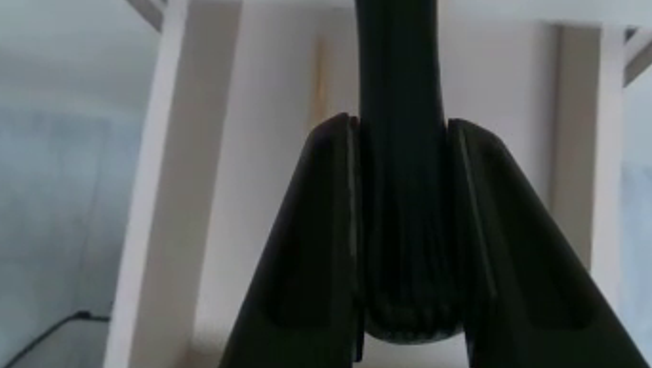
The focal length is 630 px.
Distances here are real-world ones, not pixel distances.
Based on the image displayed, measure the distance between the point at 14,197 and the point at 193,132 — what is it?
694 mm

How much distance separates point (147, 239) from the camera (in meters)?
0.48

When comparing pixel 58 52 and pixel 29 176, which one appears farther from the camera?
pixel 29 176

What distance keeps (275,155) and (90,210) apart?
0.56m

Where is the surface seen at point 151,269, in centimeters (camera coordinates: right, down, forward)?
(-13.5, 6.6, 49.0)

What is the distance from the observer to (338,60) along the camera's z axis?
2.093 ft

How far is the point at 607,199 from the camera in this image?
18.24 inches

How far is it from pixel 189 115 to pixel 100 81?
0.28m

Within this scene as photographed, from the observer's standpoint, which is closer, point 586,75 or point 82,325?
point 586,75

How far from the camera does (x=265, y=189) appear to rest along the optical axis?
2.062 feet

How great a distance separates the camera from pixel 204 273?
61.7 cm

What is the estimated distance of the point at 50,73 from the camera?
74.6 cm

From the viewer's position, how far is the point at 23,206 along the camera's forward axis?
1.09 m

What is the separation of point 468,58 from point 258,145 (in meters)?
0.23

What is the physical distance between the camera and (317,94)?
0.63 meters

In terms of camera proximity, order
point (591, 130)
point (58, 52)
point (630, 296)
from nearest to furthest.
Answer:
point (591, 130), point (58, 52), point (630, 296)

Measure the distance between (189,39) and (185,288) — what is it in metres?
0.22

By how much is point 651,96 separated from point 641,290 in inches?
16.40

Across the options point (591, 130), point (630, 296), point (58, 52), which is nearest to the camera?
point (591, 130)

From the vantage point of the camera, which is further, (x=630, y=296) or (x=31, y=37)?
(x=630, y=296)

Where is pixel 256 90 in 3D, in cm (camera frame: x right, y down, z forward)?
(-7.1, -9.7, 63.9)

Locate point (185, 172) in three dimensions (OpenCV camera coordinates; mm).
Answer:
(-120, -11, 541)

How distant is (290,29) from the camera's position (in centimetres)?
64.6
